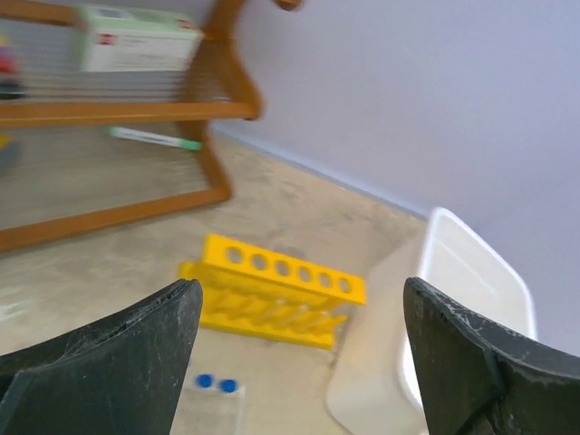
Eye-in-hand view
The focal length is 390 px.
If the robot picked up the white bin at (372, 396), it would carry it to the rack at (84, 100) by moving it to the left in the frame.
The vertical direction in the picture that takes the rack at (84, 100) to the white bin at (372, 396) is down.
